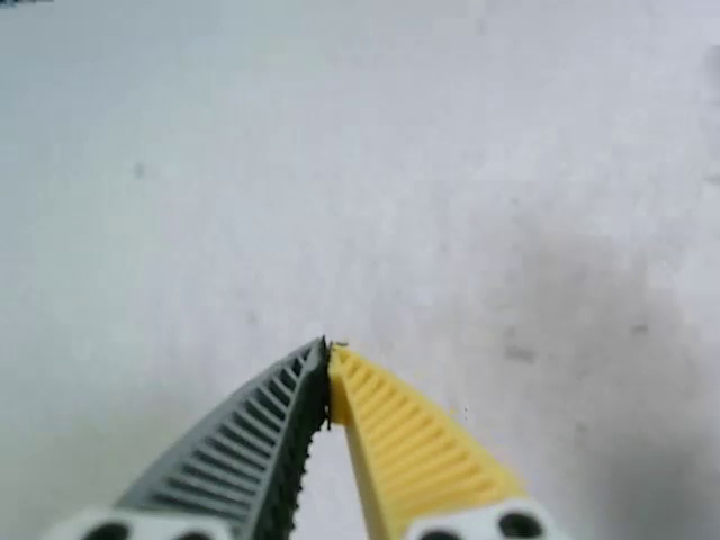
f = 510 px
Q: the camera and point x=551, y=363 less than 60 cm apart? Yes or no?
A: yes
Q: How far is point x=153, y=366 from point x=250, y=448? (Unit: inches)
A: 7.1 in
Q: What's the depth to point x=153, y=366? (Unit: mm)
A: 251 mm
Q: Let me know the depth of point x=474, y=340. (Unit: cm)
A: 24.7 cm
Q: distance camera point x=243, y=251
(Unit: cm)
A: 28.8 cm
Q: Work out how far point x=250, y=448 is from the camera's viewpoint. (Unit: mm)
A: 92 mm
